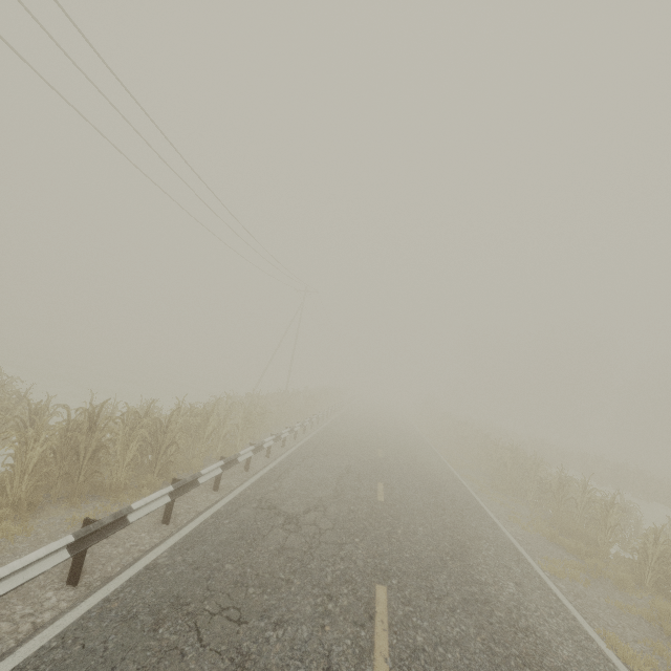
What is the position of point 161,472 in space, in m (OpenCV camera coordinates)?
(-4.39, 3.46, 8.48)

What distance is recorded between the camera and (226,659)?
3.67m

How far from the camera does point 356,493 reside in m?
9.80

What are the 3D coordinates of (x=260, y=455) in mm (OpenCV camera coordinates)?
(-2823, 4520, 12633)

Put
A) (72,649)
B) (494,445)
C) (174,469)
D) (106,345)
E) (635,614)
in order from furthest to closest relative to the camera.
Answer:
1. (106,345)
2. (494,445)
3. (174,469)
4. (635,614)
5. (72,649)

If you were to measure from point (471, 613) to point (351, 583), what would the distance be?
1937mm

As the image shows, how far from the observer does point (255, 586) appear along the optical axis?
495cm

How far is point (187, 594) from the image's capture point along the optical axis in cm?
455

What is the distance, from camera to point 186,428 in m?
10.3

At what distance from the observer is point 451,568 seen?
6605 mm

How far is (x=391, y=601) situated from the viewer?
5199mm

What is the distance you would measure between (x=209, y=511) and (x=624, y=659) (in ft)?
24.9

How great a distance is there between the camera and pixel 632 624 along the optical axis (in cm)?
648

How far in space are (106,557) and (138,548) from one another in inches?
18.4

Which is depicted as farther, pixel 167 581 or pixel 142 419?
pixel 142 419

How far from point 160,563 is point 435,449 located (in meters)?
19.1

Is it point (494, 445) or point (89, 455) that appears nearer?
point (89, 455)

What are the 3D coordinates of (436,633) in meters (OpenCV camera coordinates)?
(1.42, 4.18, 4.71)

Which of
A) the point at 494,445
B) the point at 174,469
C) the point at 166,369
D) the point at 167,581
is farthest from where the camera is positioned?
the point at 166,369

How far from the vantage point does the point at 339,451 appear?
14.9 metres

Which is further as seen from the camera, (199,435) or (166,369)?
(166,369)
